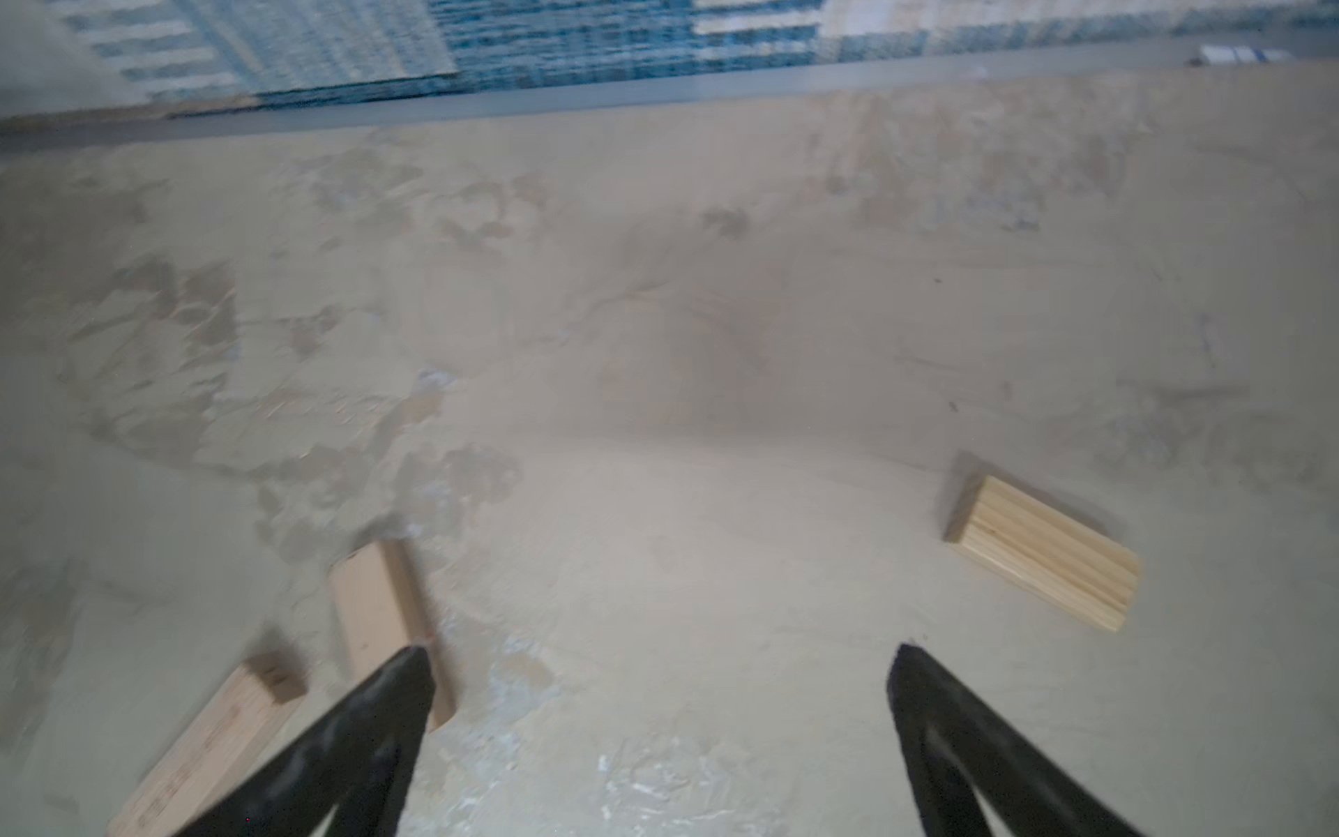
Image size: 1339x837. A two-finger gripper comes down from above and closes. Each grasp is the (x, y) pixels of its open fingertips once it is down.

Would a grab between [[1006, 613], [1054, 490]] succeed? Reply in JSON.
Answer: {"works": true}

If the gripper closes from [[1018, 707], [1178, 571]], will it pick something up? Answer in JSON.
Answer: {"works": false, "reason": "slips"}

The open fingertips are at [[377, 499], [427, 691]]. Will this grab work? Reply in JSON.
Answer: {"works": true}

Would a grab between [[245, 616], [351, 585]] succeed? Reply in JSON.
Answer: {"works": false, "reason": "finger_hits_object"}

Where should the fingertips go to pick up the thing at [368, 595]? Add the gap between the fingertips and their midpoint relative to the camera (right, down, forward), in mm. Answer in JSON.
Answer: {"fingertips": [[335, 626], [437, 571]], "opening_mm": 49, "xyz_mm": [-120, 76, 205]}

